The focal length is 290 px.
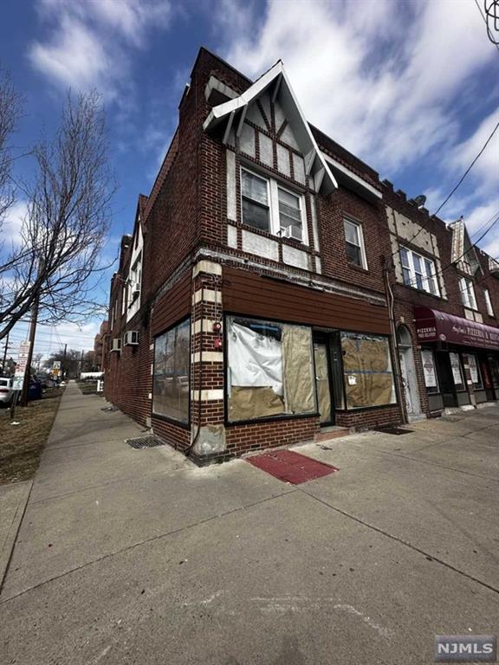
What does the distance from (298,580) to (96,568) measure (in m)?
1.73

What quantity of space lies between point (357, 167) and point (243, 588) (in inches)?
487

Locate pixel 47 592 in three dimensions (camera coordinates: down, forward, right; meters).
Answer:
(2.02, 2.24, -1.57)

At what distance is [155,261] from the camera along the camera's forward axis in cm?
948

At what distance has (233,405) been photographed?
5680mm

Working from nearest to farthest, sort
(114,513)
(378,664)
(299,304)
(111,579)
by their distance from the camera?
(378,664), (111,579), (114,513), (299,304)

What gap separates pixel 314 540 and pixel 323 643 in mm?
1085

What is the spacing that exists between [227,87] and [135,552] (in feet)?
30.2

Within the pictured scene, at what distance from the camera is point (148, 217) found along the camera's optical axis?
11.1 metres

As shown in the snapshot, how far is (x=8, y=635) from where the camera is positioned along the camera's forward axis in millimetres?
1873

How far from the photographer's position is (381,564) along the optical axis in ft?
7.98

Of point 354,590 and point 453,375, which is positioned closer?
point 354,590

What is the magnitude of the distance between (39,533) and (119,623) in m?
1.80

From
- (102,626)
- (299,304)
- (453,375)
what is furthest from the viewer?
(453,375)

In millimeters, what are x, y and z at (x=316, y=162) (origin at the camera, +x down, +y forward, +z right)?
(-4956, 8398, 1955)

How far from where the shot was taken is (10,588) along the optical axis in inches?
90.6

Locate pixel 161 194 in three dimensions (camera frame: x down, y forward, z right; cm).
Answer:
(-467, 975, -297)

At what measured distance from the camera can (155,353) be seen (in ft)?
28.3

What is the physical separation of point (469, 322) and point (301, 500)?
12635mm

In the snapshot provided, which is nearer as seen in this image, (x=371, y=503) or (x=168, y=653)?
(x=168, y=653)

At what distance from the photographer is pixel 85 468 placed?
5.21 meters

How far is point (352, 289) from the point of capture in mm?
8734

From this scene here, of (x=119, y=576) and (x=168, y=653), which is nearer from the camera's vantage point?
(x=168, y=653)
